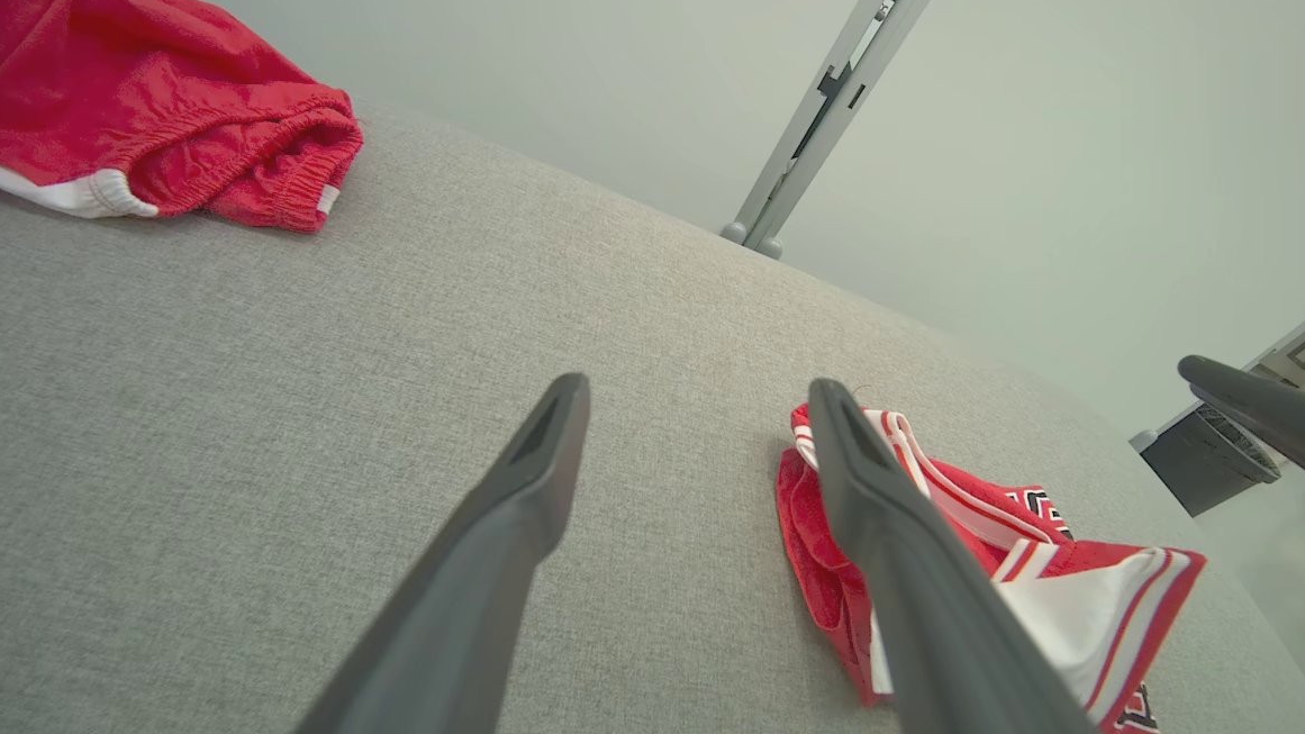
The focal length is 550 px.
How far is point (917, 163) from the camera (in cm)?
84.2
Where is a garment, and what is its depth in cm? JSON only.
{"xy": [139, 115], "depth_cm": 25.0}
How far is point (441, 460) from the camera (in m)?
0.23
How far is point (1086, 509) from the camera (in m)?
0.45
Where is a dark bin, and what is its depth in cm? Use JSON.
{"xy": [1208, 463], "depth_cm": 111.5}
